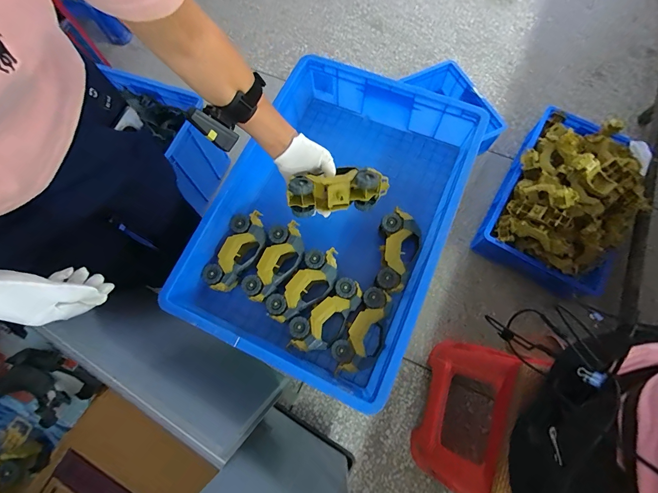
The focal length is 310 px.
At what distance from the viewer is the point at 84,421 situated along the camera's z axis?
59.9cm

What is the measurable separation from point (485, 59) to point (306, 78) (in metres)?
1.116

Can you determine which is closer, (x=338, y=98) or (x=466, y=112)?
(x=466, y=112)

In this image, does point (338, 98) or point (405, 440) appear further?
point (405, 440)

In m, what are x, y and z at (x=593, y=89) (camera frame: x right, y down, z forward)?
(1.130, -0.672, 1.346)

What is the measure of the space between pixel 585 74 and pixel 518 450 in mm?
1592

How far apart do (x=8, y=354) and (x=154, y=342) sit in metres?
0.267

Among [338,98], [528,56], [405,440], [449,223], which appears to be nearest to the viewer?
[449,223]

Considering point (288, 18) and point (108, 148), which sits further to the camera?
point (288, 18)

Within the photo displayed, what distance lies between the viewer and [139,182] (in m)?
0.509

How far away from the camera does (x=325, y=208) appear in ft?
1.794

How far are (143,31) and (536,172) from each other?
3.662 ft

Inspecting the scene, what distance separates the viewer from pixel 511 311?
3.407 feet

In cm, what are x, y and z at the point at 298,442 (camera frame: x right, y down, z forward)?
(-7.2, 45.9, 73.5)

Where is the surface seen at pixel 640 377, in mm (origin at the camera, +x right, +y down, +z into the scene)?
(425, 179, 429)

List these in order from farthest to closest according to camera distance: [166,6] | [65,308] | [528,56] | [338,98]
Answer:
1. [528,56]
2. [338,98]
3. [65,308]
4. [166,6]

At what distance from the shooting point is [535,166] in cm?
102.2

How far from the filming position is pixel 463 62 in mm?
1394

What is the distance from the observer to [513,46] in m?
1.410

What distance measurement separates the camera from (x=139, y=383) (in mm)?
498

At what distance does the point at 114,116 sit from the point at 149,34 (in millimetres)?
168

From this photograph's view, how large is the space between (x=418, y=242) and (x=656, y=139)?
134.6 cm

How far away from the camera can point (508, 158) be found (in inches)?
48.73
